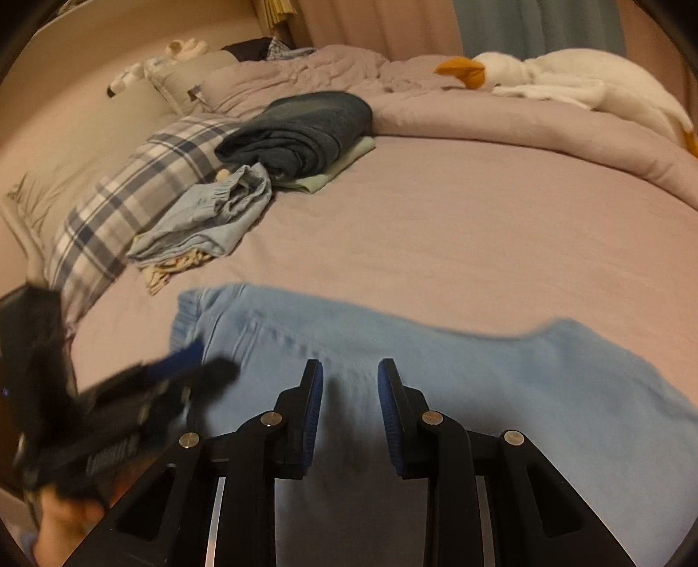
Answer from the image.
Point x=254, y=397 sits 0.136 m from the camera.
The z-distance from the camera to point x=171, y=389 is 0.115 m.
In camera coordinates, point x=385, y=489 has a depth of 0.103 m.
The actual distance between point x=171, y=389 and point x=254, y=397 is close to 0.047 m.
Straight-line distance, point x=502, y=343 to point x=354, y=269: 0.132 m.
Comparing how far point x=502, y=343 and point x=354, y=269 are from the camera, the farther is point x=354, y=269.
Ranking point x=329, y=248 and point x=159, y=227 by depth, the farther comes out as point x=159, y=227.
